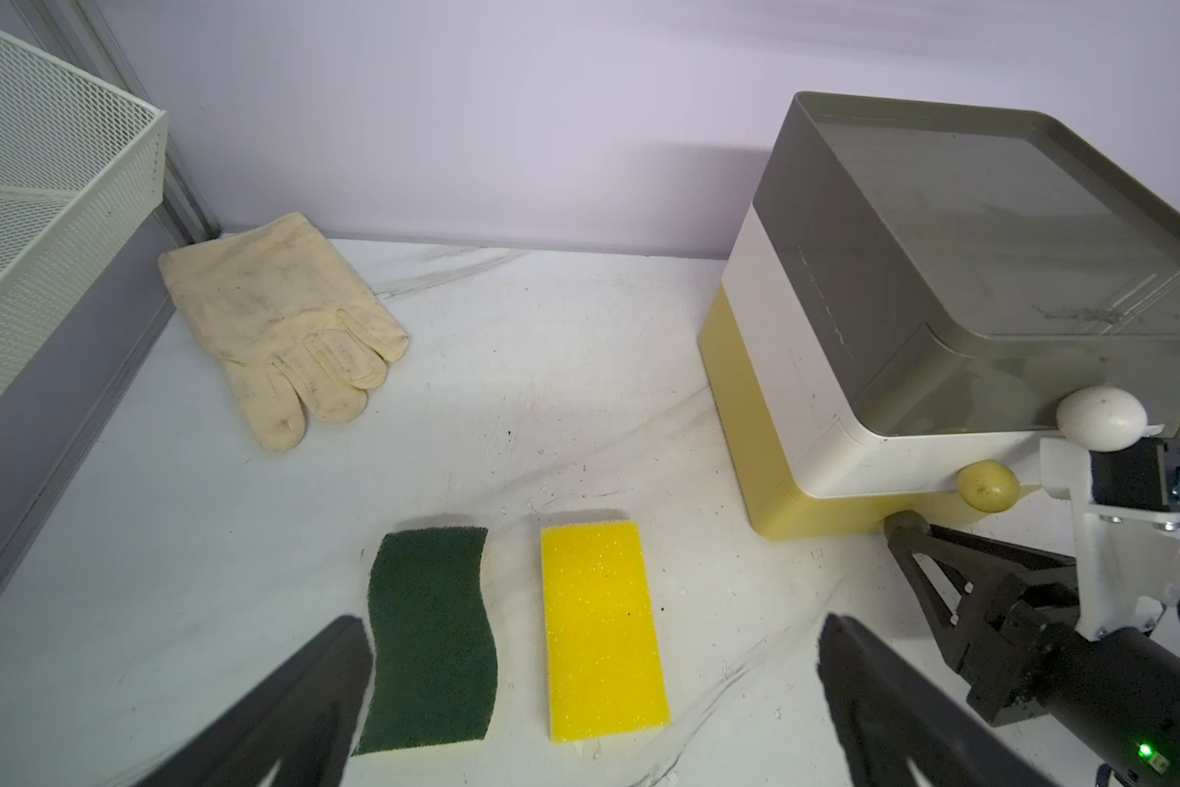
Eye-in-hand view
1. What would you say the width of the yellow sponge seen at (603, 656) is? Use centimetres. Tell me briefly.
Edge to edge, the yellow sponge seen at (603, 656) spans 6.7 centimetres.
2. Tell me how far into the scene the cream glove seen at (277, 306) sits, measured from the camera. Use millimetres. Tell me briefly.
In this image, the depth of the cream glove seen at (277, 306) is roughly 415 millimetres.
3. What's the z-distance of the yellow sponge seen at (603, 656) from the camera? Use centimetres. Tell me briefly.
The camera sees the yellow sponge seen at (603, 656) at a depth of 28.0 centimetres.
